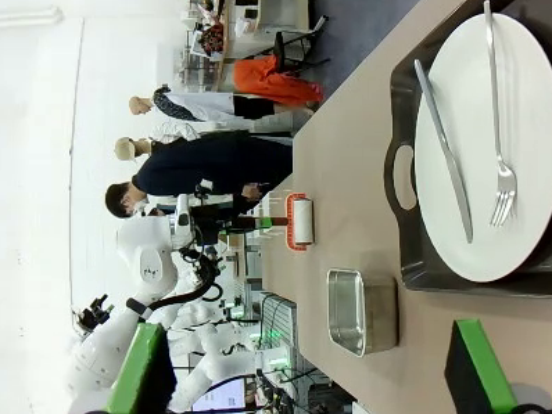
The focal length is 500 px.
From the lens, the spot at pixel (190, 13) is about 13.6 feet away.
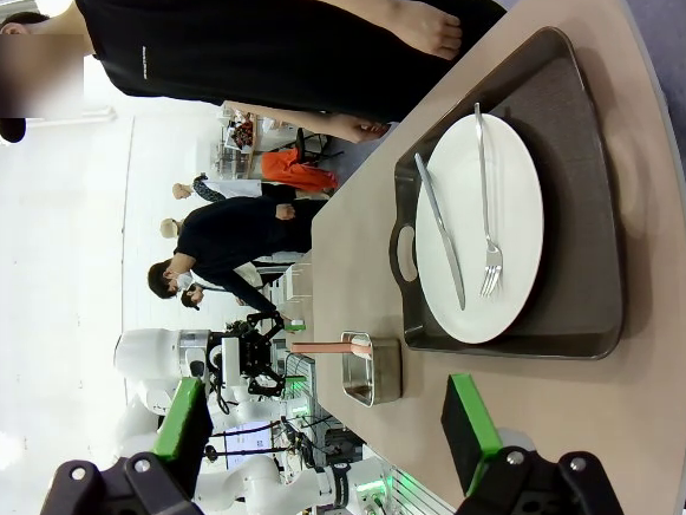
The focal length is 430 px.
From the lens, the spot at pixel (13, 201) is about 11.4 feet away.
